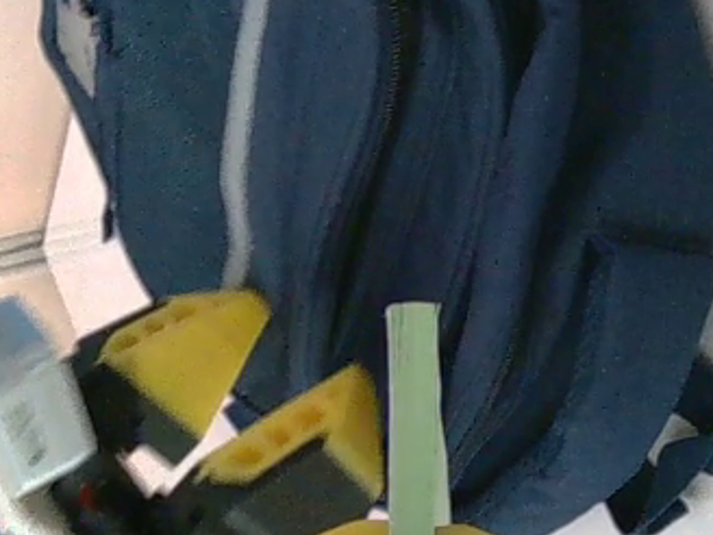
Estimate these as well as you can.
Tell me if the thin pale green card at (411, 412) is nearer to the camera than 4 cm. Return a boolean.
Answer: false
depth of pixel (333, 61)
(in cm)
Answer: 24.5 cm
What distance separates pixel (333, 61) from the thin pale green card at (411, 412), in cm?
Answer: 17.5 cm
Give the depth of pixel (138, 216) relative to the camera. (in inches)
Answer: 16.1 in
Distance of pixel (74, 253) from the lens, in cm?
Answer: 87.6 cm
